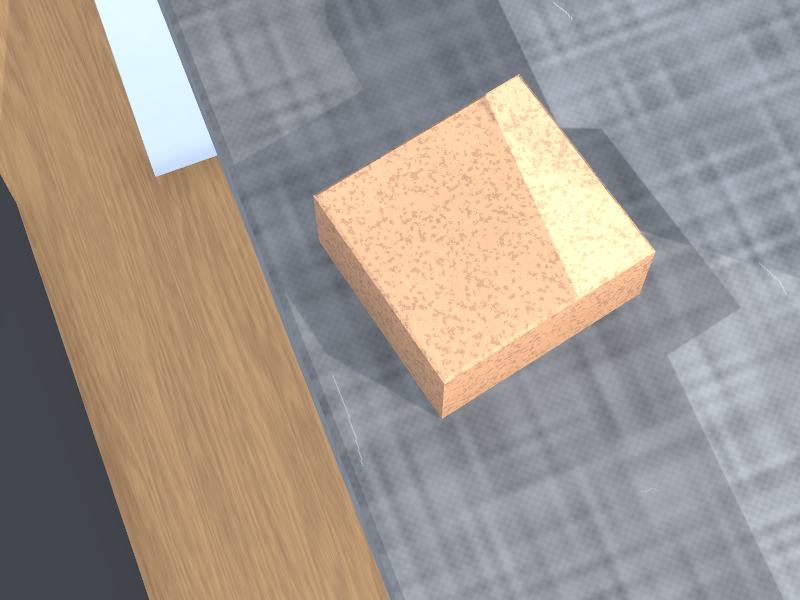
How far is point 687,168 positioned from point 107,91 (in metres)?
1.055

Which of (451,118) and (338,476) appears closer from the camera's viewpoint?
(451,118)

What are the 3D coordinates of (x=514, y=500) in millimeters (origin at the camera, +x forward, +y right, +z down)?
(413, 29, 52)

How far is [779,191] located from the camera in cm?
44.3

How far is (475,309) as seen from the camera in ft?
1.305

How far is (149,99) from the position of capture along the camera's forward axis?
128.0cm

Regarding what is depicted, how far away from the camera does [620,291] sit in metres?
0.417

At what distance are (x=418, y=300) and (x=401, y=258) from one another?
12 mm

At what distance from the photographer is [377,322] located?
0.426 meters

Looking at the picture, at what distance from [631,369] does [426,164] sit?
77 mm

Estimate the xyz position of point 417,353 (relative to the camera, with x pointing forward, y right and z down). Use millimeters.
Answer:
(401, 4, 13)

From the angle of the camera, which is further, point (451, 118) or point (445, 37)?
point (445, 37)

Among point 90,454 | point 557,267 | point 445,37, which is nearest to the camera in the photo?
point 557,267

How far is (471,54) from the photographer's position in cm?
45.9

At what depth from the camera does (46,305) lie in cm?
131.9

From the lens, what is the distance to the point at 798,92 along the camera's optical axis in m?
0.454

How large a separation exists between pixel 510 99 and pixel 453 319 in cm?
6.3

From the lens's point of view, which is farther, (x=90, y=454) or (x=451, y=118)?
(x=90, y=454)

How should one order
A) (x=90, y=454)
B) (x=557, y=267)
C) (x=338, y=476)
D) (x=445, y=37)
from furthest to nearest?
1. (x=338, y=476)
2. (x=90, y=454)
3. (x=445, y=37)
4. (x=557, y=267)

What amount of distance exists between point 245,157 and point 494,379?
0.314ft

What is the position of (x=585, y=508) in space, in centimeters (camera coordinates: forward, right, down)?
(41.2, 4.8, 5.4)

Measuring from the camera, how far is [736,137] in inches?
17.69

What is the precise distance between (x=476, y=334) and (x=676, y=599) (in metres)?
0.084
